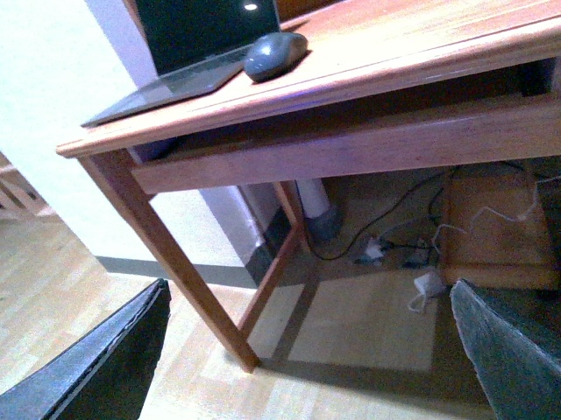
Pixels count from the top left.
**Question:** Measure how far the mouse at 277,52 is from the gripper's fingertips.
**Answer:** 31.9 centimeters.

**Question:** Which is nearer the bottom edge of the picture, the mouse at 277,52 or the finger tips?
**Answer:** The finger tips.

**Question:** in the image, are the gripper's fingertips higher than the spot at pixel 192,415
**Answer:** Yes.

